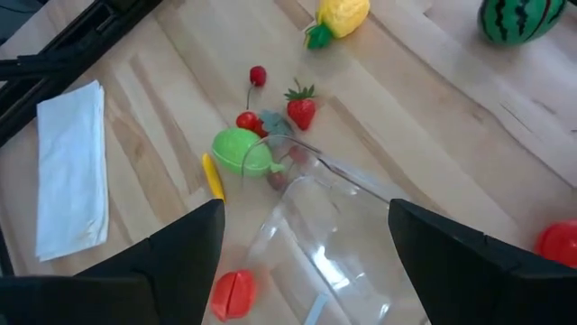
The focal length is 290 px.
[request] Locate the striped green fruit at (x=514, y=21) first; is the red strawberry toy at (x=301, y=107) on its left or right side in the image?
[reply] Left.
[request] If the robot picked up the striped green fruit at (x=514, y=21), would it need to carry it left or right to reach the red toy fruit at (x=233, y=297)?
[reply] Left.
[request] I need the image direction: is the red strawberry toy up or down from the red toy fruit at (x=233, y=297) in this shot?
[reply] Up.
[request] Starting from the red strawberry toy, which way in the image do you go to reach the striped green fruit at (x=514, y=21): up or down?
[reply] Up.
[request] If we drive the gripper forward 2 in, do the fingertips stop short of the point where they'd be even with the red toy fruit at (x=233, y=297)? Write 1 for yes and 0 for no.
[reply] 1
